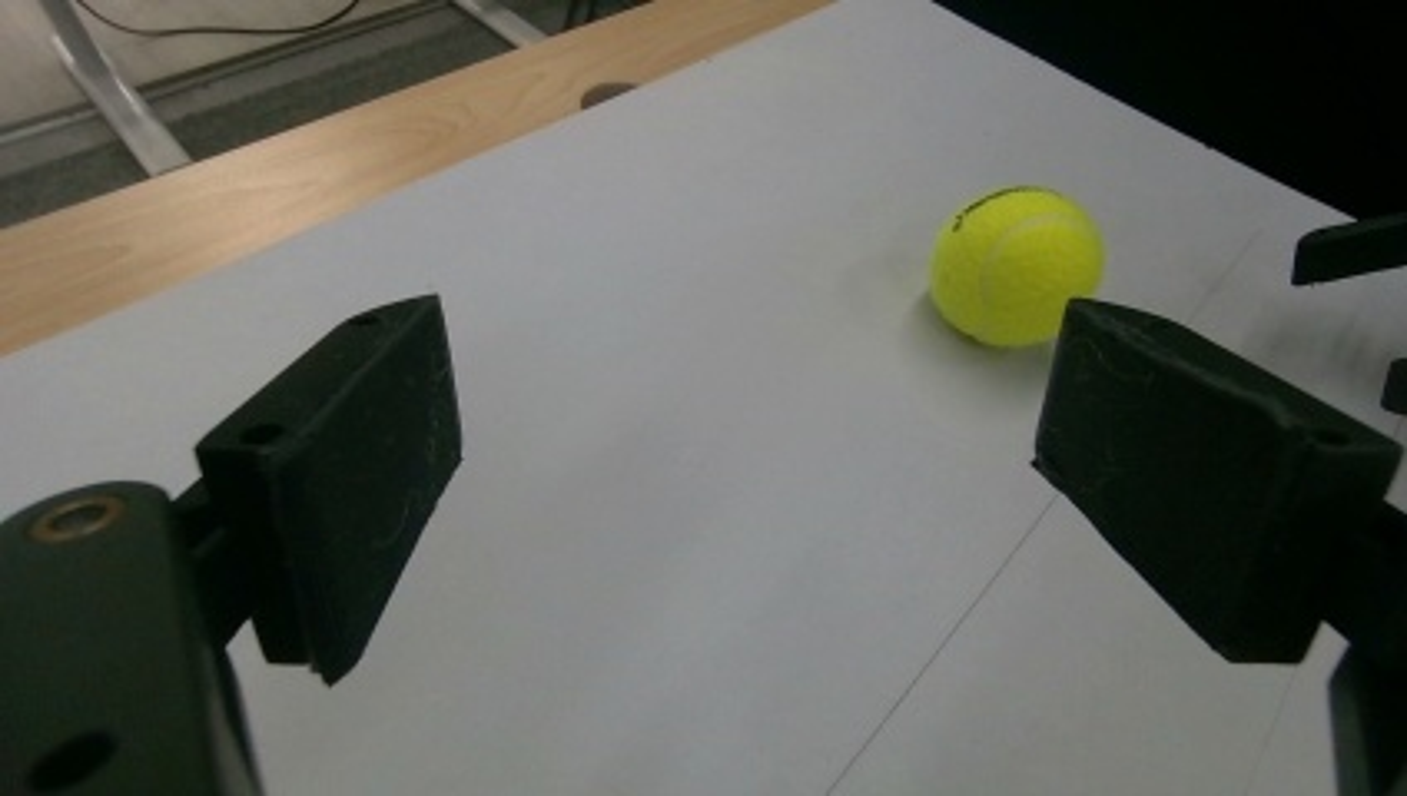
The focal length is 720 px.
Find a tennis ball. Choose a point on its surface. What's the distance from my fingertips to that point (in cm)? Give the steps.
Where the fingertips would meet: pixel (735, 367), depth: about 10.8 cm
Tennis ball: pixel (1017, 253), depth: about 27.4 cm
Forward = object depth - fingertip depth = 27.4 - 10.8 = 16.6 cm
Right of the fingertips: about 11.5 cm
Down from the fingertips: about -5.1 cm
Straight-line distance = sqrt(forward^2 + right^2 + down^2) = sqrt(16.6^2 + 11.5^2 + (-5.1)^2) = 20.8 cm
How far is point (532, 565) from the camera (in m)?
0.234
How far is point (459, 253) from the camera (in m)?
0.314
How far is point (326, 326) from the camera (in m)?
0.282
